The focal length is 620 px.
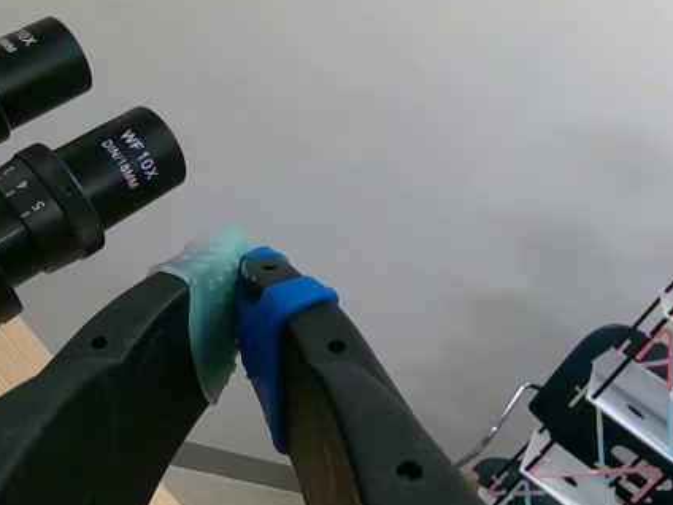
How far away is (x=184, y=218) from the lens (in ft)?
3.598

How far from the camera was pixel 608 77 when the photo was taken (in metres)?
1.039

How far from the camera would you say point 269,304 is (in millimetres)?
102

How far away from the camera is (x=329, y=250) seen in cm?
117.5

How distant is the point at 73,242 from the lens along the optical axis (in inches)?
6.75

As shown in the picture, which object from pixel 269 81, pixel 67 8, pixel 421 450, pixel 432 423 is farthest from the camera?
pixel 432 423

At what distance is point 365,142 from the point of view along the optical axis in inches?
41.64

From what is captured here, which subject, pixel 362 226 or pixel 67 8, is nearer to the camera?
pixel 67 8

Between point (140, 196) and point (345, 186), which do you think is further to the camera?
point (345, 186)

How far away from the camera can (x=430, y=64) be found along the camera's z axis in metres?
0.999

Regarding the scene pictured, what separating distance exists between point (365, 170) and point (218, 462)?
0.847 m

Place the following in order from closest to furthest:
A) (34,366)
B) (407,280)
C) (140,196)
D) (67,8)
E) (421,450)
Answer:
1. (421,450)
2. (140,196)
3. (34,366)
4. (67,8)
5. (407,280)

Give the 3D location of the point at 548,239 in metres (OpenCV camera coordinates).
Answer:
(0.399, -0.025, 1.200)

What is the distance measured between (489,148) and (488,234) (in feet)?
0.573

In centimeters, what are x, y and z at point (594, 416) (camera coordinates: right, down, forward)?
(41.1, 26.3, 101.1)

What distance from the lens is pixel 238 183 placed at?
3.514 ft

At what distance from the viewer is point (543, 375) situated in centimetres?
136.7

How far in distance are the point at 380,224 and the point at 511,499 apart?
1.783 feet

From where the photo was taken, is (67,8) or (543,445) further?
(543,445)

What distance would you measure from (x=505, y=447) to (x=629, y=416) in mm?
482

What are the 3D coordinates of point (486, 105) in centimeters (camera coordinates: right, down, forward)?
(24.7, -24.3, 104.7)

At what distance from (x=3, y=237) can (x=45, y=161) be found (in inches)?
0.99

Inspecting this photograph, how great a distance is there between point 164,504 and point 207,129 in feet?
2.169
